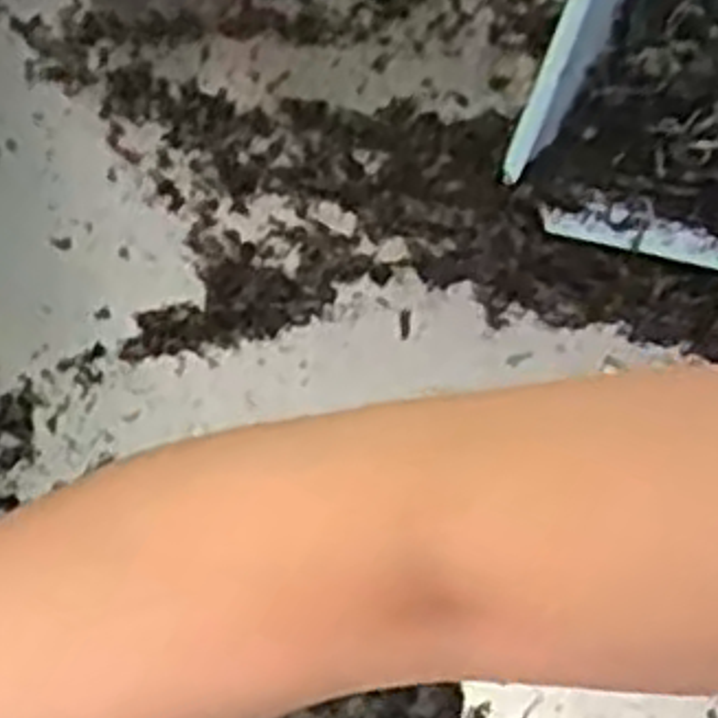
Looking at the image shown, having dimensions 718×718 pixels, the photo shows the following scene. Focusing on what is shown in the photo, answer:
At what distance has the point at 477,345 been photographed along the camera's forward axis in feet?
2.30

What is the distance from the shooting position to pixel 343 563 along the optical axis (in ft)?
1.00

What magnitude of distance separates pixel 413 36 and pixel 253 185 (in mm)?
162

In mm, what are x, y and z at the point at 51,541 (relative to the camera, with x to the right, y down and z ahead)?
(-73, 43, 320)

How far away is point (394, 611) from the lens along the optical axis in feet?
1.02

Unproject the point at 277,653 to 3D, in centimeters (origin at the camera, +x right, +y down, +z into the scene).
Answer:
(-1.9, 6.9, 31.7)

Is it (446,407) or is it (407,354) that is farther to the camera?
(407,354)

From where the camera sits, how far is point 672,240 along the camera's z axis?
72.5 centimetres

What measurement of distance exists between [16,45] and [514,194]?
0.33 m

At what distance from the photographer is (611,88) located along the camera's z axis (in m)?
0.79

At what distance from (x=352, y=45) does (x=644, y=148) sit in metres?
0.20

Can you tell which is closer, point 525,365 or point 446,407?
point 446,407

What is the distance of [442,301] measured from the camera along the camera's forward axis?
721 mm

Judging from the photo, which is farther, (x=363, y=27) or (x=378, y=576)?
(x=363, y=27)

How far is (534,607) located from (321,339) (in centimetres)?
41.4

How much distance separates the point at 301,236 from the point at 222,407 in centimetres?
12.4

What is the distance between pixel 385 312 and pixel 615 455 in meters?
0.43

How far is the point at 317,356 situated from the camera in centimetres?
69.0

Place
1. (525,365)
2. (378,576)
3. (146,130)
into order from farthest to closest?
(146,130) > (525,365) > (378,576)

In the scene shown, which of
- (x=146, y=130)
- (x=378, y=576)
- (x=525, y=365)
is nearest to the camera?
(x=378, y=576)

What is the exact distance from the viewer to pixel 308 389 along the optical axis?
2.238 ft

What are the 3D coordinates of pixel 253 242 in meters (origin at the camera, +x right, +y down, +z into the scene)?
(-0.058, -0.065, 0.749)

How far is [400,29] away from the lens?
0.86 meters
